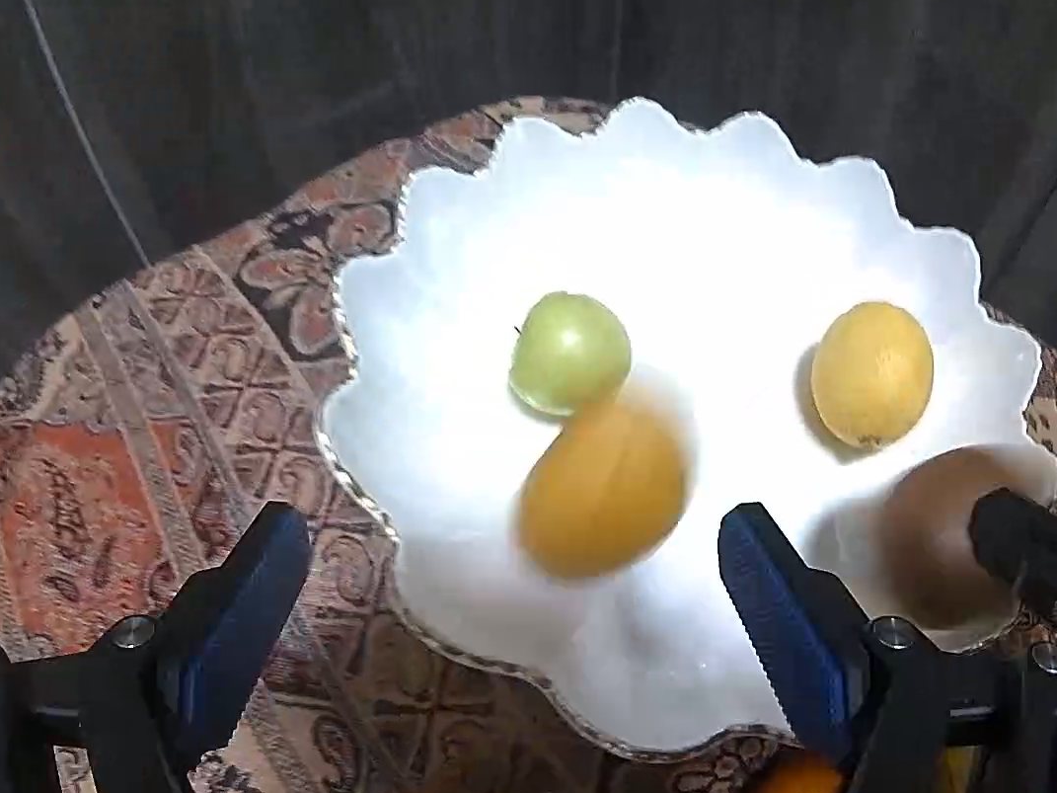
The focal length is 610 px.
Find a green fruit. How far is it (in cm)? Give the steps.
Pixel: (571, 351)
Edge pixels: (554, 414), (591, 298)
Size in pixels = √((591 − 554)² + (414 − 298)²) = 122 px
Actual size ≈ 4.5 cm
Depth = focal length × actual size ÷ size in pixels = 610 × 4.5 ÷ 122 = 22.5 cm
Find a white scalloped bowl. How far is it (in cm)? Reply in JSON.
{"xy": [725, 249], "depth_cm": 28.4}
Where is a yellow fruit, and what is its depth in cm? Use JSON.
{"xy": [873, 356], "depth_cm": 20.3}
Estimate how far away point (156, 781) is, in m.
0.044
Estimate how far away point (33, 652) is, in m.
0.174
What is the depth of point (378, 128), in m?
0.420
